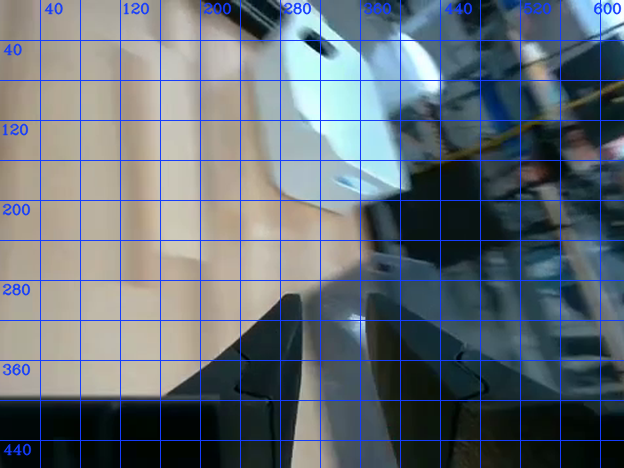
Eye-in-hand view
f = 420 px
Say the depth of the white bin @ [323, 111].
54.3 centimetres
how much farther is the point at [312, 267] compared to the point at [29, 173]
17.7 centimetres
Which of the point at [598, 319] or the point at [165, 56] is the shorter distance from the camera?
the point at [165, 56]
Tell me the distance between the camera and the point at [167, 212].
30.6 centimetres
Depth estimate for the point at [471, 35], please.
444.2 centimetres
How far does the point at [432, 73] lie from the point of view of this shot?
226.1 centimetres
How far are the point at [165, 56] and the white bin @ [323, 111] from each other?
22.5 centimetres
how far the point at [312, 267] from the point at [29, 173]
25.2 centimetres
